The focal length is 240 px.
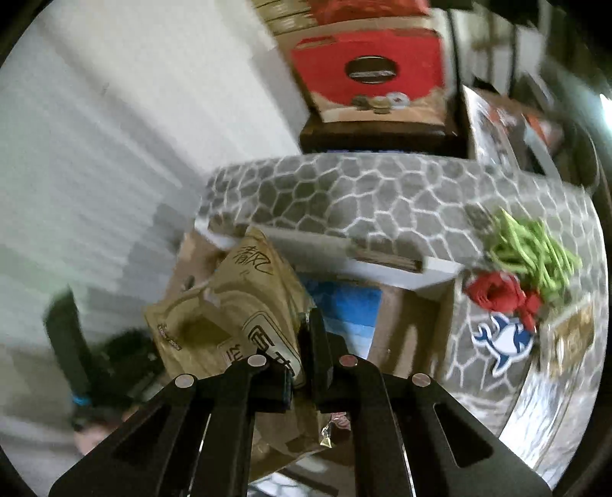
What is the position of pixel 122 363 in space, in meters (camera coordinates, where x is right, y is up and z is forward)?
(-0.163, -0.101, 0.152)

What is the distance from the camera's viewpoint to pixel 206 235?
0.243 meters

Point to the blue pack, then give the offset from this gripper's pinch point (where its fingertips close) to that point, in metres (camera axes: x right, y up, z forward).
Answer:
(344, 310), offset (0.038, -0.013, 0.072)

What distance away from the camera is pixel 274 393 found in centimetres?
7.1

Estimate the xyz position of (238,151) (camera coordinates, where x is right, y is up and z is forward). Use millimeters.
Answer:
(-123, 202, 423)

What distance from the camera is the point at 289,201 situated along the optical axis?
0.907 ft

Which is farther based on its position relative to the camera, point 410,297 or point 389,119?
point 389,119

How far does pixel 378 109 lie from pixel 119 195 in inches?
23.96

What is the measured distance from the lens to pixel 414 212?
8.36 inches

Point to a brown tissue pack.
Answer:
(237, 302)

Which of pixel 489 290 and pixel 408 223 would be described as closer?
pixel 489 290

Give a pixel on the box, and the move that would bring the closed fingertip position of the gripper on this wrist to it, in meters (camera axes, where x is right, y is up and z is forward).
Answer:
(406, 329), offset (0.088, -0.027, 0.048)

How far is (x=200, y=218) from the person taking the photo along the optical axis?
0.337 meters

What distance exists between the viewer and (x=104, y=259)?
14.86 inches

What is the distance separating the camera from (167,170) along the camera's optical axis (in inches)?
14.57

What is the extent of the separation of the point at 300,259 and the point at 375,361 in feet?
0.364

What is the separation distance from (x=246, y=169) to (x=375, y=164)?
0.620 ft

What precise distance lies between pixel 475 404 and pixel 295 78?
29.61 inches

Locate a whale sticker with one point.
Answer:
(501, 340)

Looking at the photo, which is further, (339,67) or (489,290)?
(339,67)

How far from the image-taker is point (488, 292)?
13.9 centimetres

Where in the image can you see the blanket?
(383, 191)
